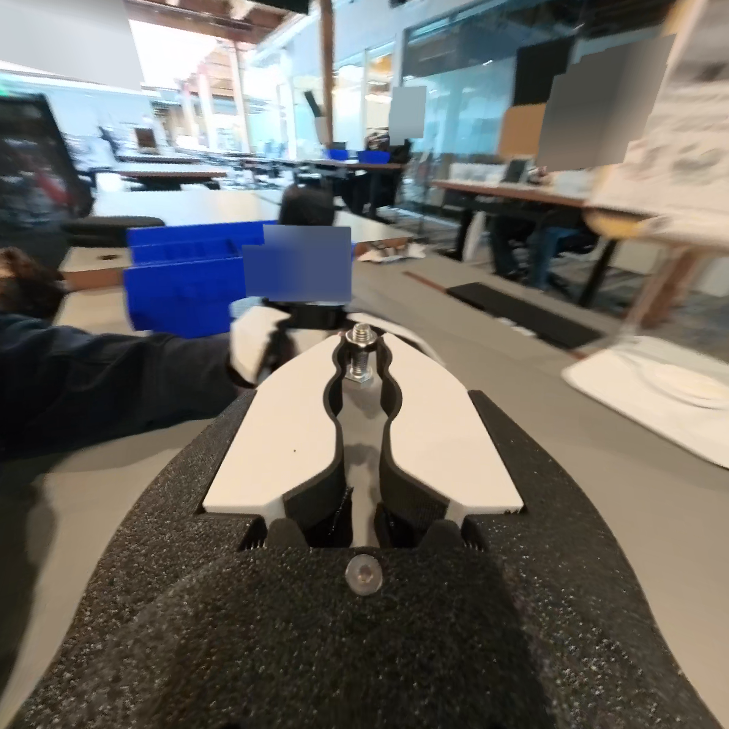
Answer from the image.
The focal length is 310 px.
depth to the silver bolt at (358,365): 0.136 m
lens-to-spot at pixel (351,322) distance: 0.242 m
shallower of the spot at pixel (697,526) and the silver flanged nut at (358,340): the silver flanged nut at (358,340)
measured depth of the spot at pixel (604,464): 0.264 m
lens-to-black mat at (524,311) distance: 0.522 m
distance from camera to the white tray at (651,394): 0.343 m
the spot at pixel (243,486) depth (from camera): 0.066 m
